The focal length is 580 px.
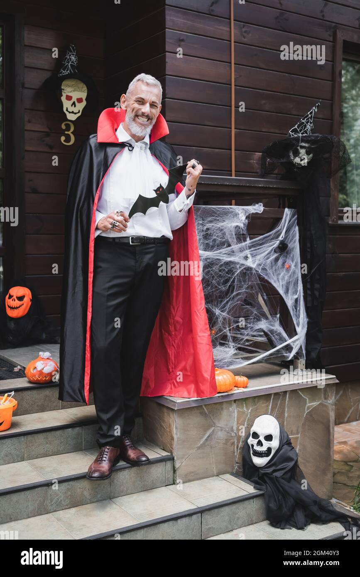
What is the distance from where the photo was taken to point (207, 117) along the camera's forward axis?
4430 mm

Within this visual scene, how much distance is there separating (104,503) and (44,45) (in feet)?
11.6

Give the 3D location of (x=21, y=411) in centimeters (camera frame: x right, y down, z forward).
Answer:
(-95, 73, 347)

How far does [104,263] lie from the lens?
2.97 metres

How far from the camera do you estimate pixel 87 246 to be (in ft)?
9.78

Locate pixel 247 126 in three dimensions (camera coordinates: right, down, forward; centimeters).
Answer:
(54, -131, 468)

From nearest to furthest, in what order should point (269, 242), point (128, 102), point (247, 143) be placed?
point (128, 102)
point (269, 242)
point (247, 143)

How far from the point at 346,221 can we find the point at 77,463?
357 cm

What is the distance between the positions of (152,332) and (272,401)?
88cm

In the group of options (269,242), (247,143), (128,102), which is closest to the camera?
(128,102)

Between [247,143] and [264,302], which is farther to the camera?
[247,143]

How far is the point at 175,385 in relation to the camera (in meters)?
3.40

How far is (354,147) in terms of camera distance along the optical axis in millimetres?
5793

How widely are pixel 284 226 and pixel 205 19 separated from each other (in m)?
1.82

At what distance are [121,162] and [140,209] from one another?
28 centimetres

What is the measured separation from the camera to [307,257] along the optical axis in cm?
378

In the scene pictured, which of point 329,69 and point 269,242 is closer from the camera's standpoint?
point 269,242

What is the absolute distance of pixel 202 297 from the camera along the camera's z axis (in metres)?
3.28

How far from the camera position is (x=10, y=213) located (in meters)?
4.62

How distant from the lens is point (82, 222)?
298 cm

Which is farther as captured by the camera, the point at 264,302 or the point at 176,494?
the point at 264,302

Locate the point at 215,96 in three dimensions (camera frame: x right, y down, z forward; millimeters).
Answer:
(274, -1476, 4465)

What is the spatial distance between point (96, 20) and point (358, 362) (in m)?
3.93
